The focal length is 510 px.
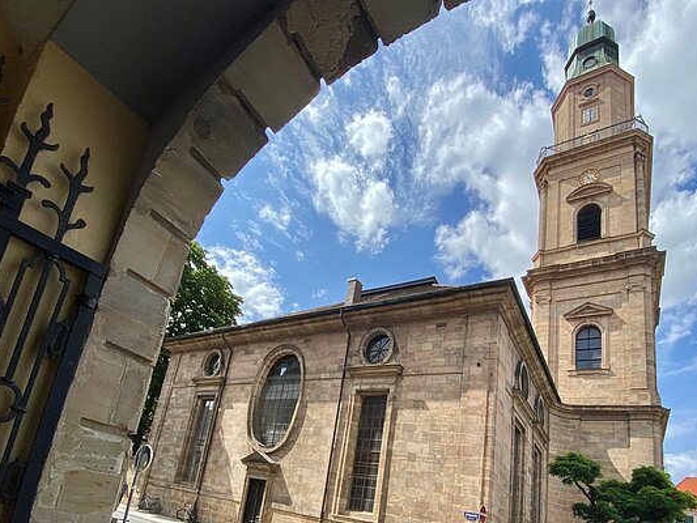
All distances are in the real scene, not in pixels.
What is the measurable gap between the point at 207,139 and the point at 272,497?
15.4 m

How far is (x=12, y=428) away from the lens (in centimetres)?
192

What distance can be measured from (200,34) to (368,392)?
13779 mm

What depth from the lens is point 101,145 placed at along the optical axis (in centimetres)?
242

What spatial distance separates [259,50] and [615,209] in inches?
1033

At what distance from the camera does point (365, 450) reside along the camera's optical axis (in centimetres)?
1467

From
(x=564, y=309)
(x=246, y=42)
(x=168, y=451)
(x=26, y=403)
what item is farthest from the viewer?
(x=564, y=309)

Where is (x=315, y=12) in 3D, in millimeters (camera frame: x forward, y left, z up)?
(2462, 158, 1200)

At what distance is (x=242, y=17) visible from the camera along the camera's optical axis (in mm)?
2532

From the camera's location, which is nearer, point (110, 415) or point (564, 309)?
point (110, 415)

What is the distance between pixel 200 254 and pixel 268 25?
26.2m

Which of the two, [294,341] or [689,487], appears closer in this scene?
[294,341]

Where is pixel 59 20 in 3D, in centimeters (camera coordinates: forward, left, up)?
(218, 124, 103)

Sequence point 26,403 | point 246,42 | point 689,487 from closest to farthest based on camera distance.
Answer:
point 26,403, point 246,42, point 689,487

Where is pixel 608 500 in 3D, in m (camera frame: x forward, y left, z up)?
(17.37, -8.81, -8.09)

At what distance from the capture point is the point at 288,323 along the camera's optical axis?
18064 mm

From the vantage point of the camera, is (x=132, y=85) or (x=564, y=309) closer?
(x=132, y=85)

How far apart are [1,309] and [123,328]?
0.53 metres

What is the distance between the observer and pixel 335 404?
1576 centimetres

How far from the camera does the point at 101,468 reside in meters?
2.21

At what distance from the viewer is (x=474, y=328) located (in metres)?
13.8

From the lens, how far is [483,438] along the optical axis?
12396mm

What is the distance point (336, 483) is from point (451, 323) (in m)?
5.58
